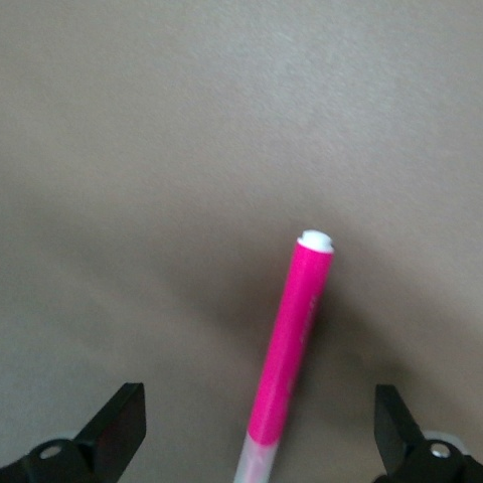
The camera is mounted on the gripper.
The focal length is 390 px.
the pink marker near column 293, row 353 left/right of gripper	Right.
